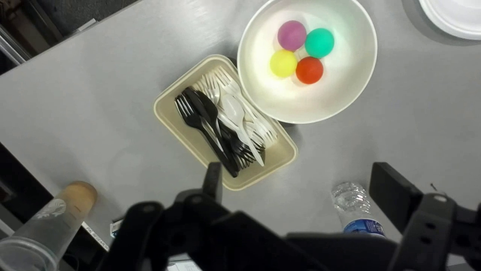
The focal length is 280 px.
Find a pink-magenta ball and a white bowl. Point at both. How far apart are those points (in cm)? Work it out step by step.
Pink-magenta ball: pixel (291, 35), depth ~ 37.0 cm
White bowl: pixel (350, 88), depth ~ 38.4 cm
Difference in the image plane ~ 10.8 cm
Depth difference = 38.4 - 37.0 = 1.4 cm
Distance = sqrt(difference in the image plane**2 + depth difference**2) = sqrt(10.8**2 + 1.4**2) = 10.9 cm
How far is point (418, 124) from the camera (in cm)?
46.1
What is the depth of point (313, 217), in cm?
57.6
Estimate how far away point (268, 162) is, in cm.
48.5
